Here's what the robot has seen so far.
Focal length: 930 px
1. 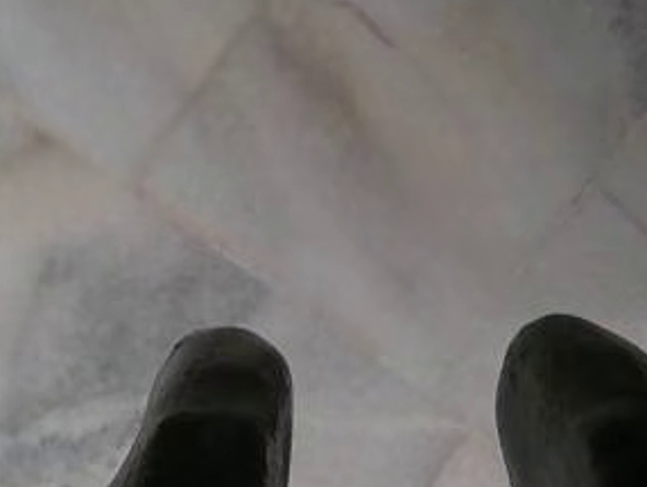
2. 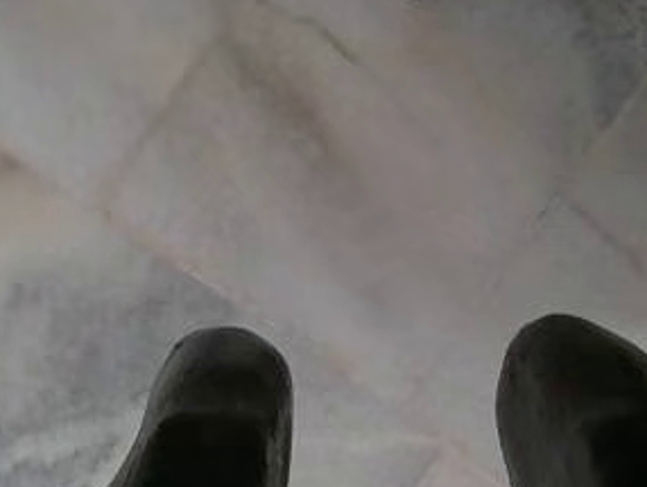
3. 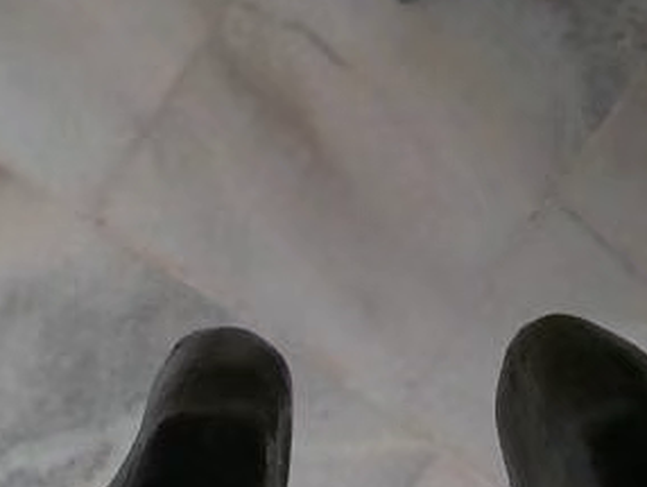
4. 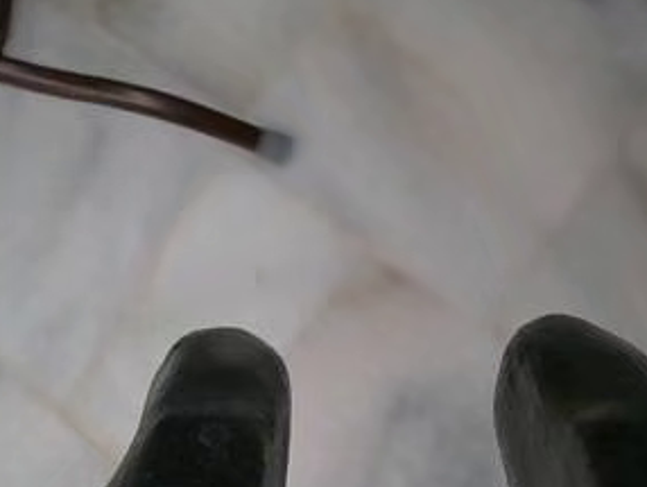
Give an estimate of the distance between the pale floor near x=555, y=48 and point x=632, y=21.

About 6.7 cm apart.

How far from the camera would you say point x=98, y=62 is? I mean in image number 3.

Around 71.8 cm.

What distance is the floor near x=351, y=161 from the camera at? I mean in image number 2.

Somewhere near 67.8 cm.

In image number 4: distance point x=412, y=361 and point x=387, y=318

Estimated: 3.9 cm.

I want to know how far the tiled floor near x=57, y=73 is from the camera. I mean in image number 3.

Roughly 72.2 cm from the viewpoint.

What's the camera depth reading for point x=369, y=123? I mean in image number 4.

77.5 cm, roughly.

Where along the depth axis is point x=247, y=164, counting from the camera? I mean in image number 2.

Looks like 69.0 cm.

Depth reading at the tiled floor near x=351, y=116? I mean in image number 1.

Approximately 68.7 cm.

